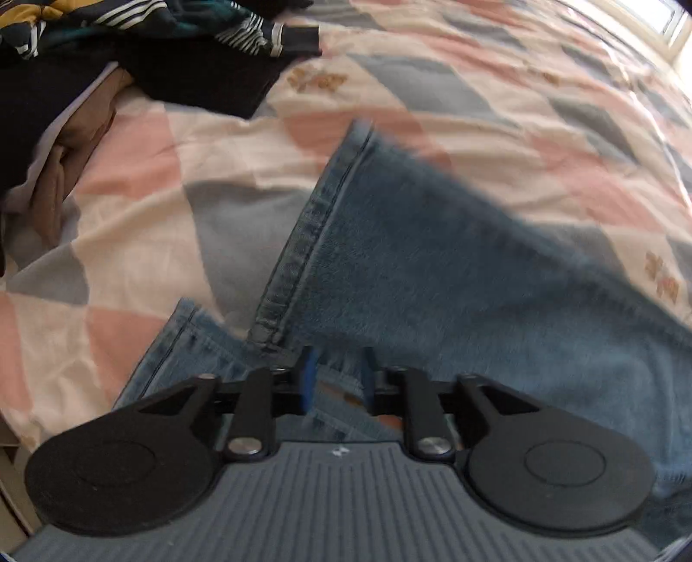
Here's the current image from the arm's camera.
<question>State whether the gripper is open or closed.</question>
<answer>It is open.</answer>
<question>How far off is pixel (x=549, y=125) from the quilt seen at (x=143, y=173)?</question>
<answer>roughly 17.4 in</answer>
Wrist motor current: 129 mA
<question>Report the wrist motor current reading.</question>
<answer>129 mA</answer>
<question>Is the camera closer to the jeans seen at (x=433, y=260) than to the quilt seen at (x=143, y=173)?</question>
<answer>yep</answer>
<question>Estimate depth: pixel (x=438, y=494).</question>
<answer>roughly 1.8 in</answer>
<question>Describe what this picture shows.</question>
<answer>A black and grey gripper is over a pair of blue jeans lying on a bed cover patterned in pink, cream and grey, with a pile of dark clothes at the upper left.</answer>
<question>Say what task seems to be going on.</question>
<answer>The gripper seems to be handling or folding a pair of jeans on a bed.</answer>
